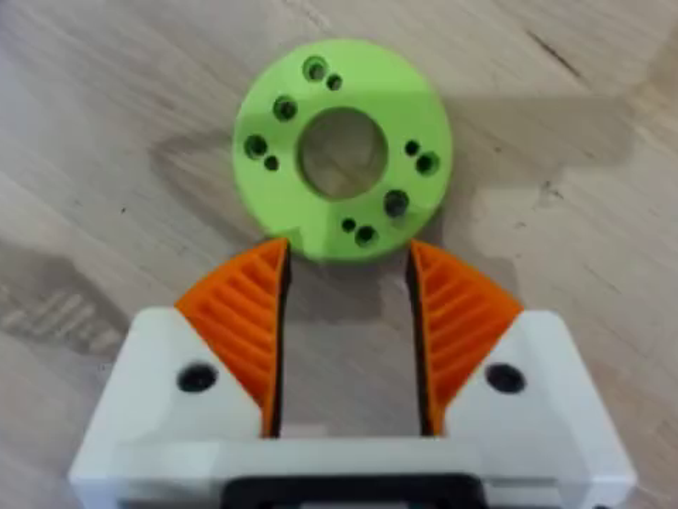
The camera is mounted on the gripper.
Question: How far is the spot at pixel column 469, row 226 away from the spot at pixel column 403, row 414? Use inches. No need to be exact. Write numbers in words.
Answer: four inches

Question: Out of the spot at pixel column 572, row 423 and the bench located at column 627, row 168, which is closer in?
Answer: the spot at pixel column 572, row 423

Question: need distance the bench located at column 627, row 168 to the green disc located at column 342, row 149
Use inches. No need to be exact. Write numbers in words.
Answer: five inches

